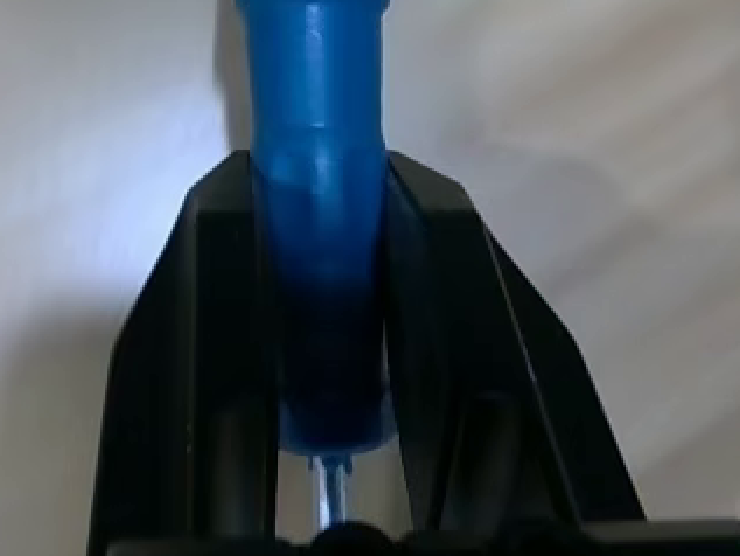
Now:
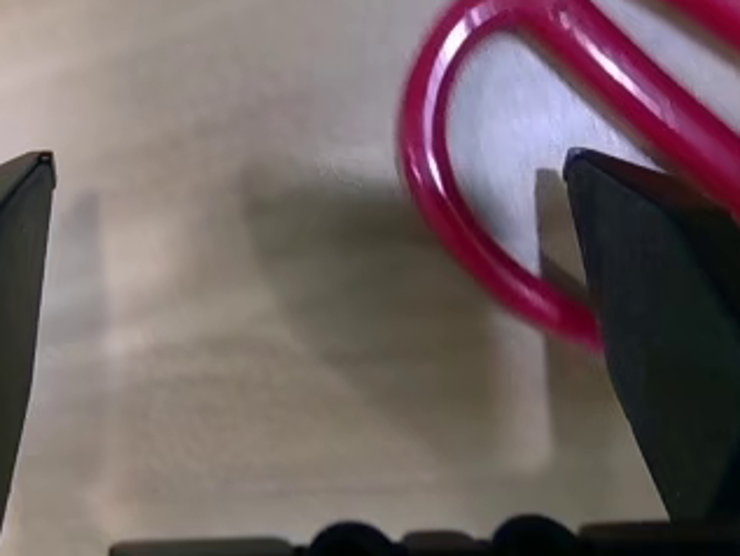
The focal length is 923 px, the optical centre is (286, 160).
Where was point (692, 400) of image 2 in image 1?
on the gripper
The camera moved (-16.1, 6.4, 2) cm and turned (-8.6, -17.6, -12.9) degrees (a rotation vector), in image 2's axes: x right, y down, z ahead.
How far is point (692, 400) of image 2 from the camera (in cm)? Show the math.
In image 1: it moves with the camera, so can't triangulate
Depth by eye ≈ 9.5 cm
